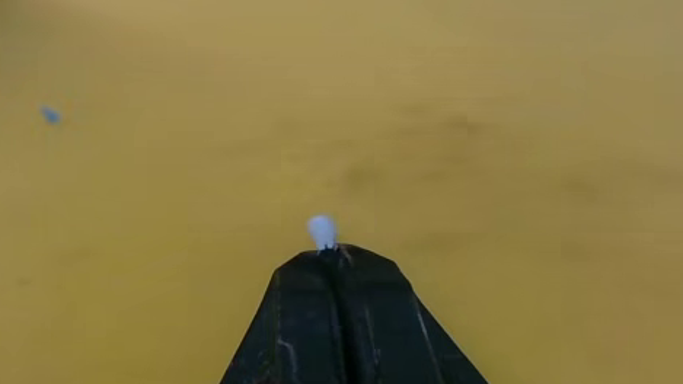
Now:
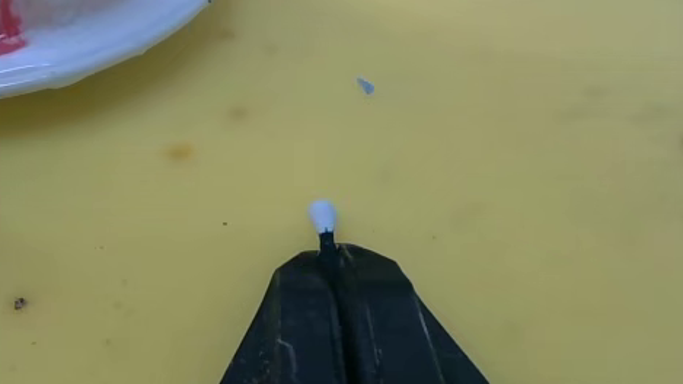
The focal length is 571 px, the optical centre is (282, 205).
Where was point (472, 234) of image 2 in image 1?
[81, 277]
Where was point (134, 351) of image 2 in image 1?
out of view
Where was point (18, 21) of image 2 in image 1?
out of view
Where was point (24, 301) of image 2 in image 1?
out of view
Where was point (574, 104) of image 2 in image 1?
[279, 134]
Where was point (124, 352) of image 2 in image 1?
out of view
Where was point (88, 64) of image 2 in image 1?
out of view
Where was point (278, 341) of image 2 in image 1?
on the gripper
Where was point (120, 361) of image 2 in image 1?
out of view
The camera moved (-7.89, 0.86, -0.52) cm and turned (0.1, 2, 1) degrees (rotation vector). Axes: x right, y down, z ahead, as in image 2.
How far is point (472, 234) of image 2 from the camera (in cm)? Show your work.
Same point in image 1: (81, 277)
Lens distortion: small
Without the rotation = (81, 277) rotated by (-0.1, -2, -1) degrees = (60, 283)
Disparity in x = 60 - 472 = -412 px
Pixels from centre = 60 - 282 = -222 px
Depth = (focal length · move right - pixels from centre · move ahead) / disparity = (571 · (-7.89) - (-222) · (-0.52)) / (-412) = (-4505.19 - 115.44) / (-412) = -4620.63 / (-412) = 11.2 cm
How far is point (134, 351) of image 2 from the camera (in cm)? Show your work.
Same point in image 1: out of view, so can't triangulate
Estimated depth ≈ 9.5 cm
